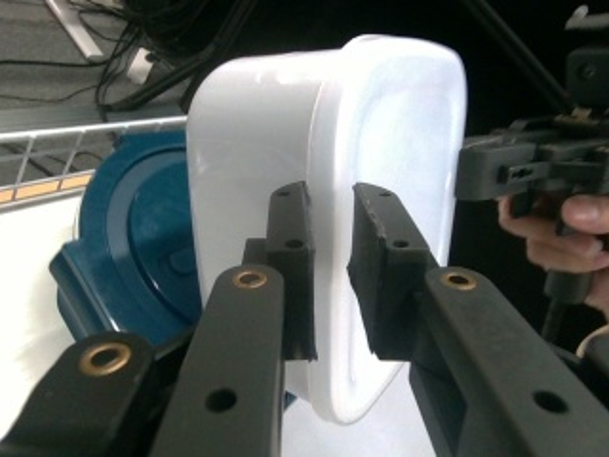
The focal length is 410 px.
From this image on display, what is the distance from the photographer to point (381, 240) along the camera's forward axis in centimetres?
8.3

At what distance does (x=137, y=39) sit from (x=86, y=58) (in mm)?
228

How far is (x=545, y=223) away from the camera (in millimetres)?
239

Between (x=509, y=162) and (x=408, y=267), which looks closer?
(x=408, y=267)

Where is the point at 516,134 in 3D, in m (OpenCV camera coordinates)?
(0.118, -0.053, 0.230)

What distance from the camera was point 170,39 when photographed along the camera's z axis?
1.500 m

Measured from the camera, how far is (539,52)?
1098 mm

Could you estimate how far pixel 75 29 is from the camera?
1.426 meters

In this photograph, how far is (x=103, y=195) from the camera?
0.598 feet

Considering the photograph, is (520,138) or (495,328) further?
(520,138)

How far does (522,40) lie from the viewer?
1.102m

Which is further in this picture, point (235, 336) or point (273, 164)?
point (273, 164)

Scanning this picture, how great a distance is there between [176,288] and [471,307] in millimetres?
139

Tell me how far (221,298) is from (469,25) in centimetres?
130.3

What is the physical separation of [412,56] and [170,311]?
0.451ft

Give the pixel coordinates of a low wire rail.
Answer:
[14, 151]

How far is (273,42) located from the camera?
4.616ft

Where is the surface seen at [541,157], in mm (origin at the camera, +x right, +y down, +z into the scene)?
(115, -34, 199)
